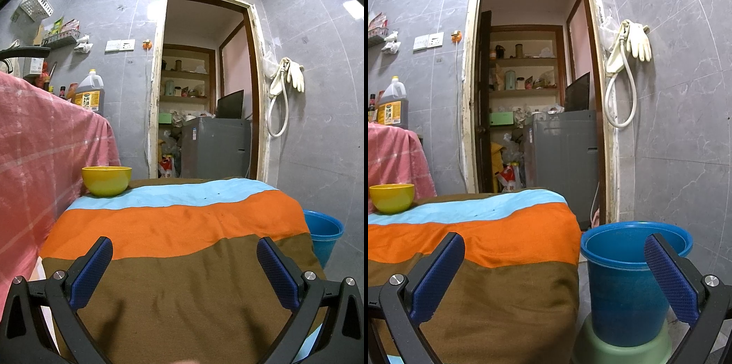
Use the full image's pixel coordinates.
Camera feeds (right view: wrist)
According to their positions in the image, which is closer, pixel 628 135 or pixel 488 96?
pixel 628 135

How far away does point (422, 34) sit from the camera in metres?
0.79

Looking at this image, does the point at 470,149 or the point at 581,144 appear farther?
the point at 581,144

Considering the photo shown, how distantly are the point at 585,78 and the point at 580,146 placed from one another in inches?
20.73

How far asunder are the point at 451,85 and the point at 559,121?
73.7cm

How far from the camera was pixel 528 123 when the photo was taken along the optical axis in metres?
1.53

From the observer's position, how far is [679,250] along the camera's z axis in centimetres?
43.5

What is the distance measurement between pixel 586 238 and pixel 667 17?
0.90 metres

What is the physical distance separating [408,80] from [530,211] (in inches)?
39.08

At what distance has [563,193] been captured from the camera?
146.2cm

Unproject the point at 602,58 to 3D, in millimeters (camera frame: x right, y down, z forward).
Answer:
(287, -666, 1006)

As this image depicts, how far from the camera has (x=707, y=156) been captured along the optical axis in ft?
1.90

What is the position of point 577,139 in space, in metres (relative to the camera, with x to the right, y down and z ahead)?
(0.186, -0.281, 1.420)

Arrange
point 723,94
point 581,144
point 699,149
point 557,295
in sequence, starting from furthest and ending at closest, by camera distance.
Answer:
point 581,144 > point 699,149 > point 723,94 > point 557,295

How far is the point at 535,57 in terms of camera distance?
6.845 ft

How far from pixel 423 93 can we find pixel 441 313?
3.375 feet

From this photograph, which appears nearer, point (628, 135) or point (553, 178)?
point (628, 135)

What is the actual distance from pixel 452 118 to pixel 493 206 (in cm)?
63.3

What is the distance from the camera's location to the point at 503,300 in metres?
0.22

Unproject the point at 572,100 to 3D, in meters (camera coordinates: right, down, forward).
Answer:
(0.185, -0.688, 1.708)

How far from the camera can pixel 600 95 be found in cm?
107.7

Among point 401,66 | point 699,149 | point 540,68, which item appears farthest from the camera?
point 540,68

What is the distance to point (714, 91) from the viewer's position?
490mm
